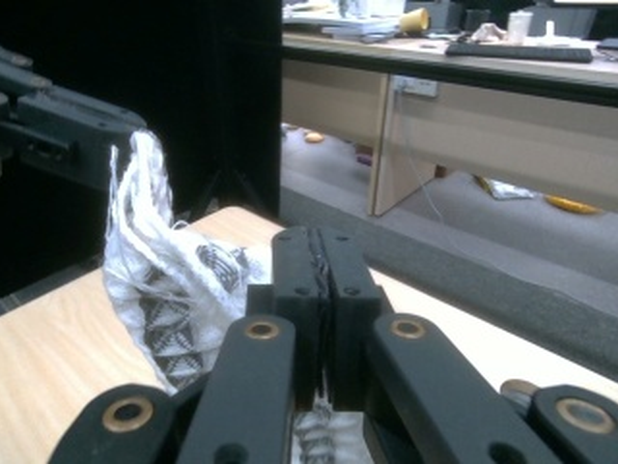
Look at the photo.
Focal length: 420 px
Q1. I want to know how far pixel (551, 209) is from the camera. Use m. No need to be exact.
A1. 2.02m

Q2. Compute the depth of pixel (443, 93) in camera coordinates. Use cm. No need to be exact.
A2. 155cm

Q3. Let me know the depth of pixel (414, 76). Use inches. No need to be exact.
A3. 50in

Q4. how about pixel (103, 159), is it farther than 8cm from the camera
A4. yes

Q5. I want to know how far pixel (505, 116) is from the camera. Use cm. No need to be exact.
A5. 146cm

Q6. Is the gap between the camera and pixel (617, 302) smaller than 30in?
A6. no

